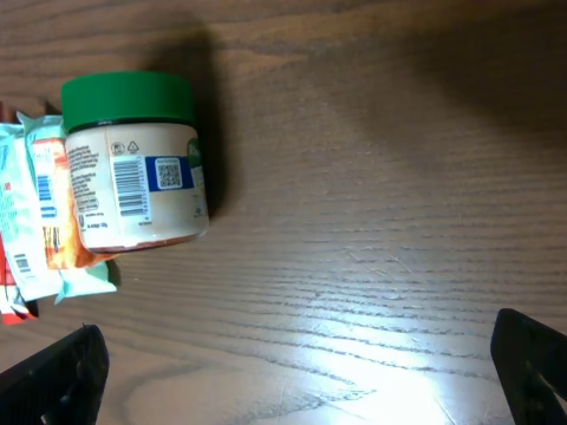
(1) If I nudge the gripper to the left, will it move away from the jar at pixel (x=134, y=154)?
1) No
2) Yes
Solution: 1
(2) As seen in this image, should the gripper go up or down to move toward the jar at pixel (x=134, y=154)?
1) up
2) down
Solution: 1
